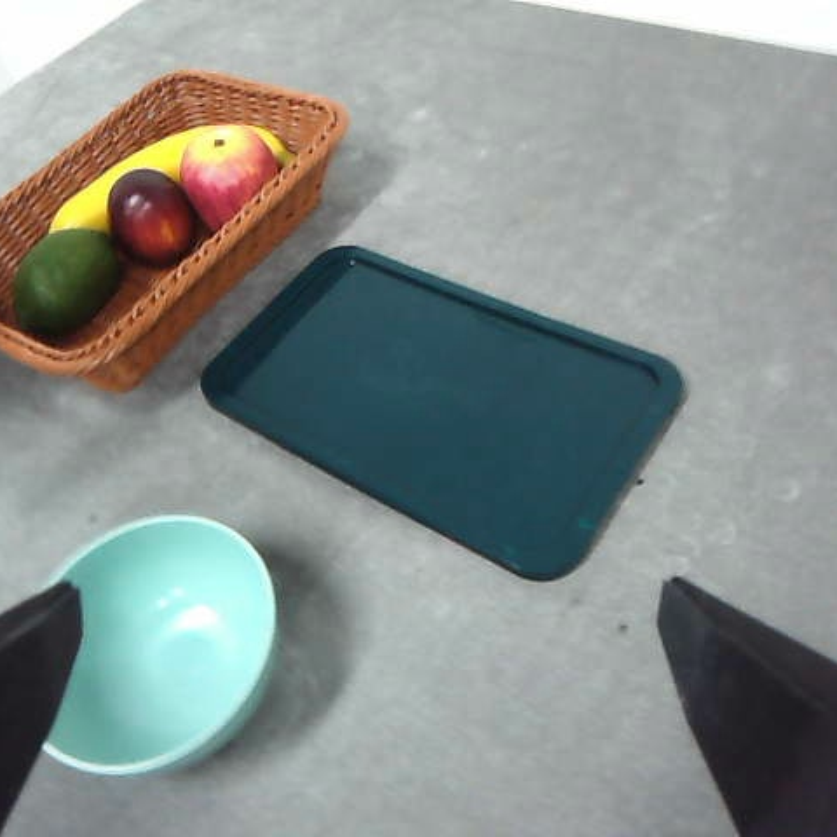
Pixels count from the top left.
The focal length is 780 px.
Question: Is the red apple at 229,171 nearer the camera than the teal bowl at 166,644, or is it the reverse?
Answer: The teal bowl is in front.

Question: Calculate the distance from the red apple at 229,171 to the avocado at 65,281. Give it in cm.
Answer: Looks like 13.0 centimeters.

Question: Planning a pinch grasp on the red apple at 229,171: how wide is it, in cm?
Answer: It measures about 6.5 centimeters.

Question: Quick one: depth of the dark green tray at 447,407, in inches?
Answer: Looks like 18.5 inches.

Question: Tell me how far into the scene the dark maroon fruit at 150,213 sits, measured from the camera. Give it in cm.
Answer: The depth is 53.3 centimeters.

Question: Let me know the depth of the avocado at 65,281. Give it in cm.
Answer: Maybe 51.6 centimeters.

